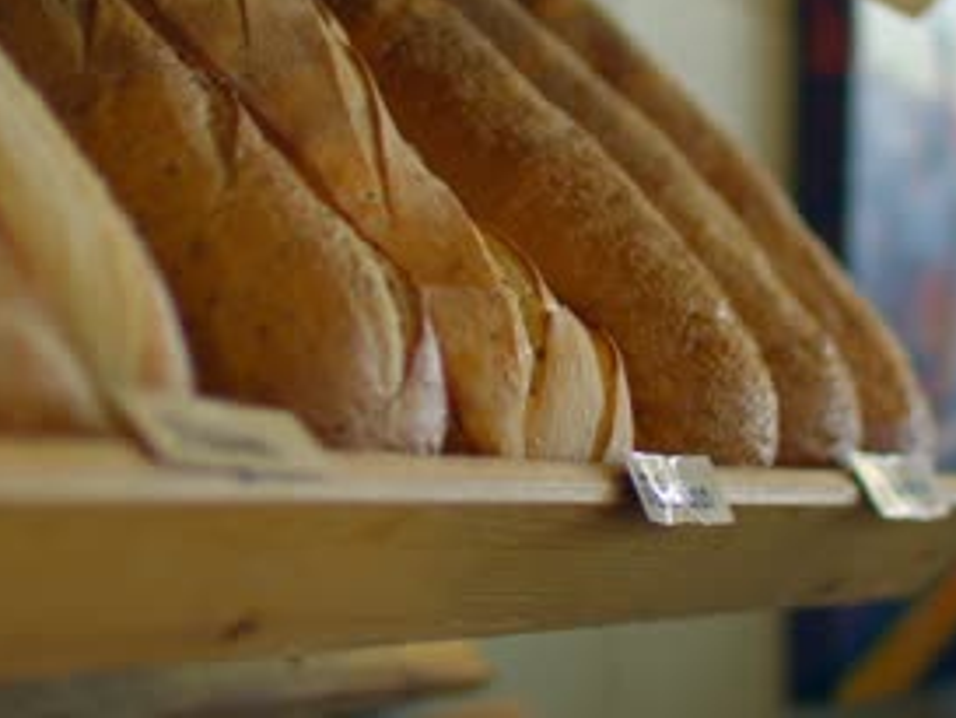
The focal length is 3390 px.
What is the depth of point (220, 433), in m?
0.920
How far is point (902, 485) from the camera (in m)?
1.296
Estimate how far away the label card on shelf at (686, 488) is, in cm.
110.5
